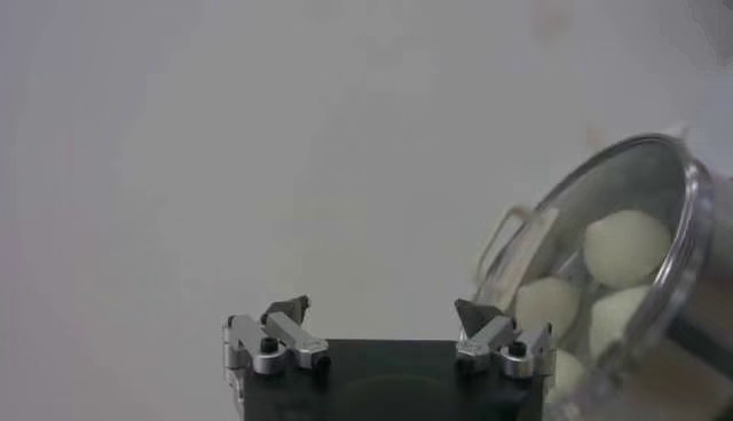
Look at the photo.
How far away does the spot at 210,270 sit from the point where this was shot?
Looks like 62.3cm.
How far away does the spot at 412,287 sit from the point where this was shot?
Looks like 62.2cm.
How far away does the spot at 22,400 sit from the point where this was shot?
Looks like 59.9cm.
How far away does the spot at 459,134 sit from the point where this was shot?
Looks like 64.4cm.
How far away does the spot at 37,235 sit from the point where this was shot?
Looks like 63.0cm.
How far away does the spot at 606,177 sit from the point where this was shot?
Looks like 40.6cm.
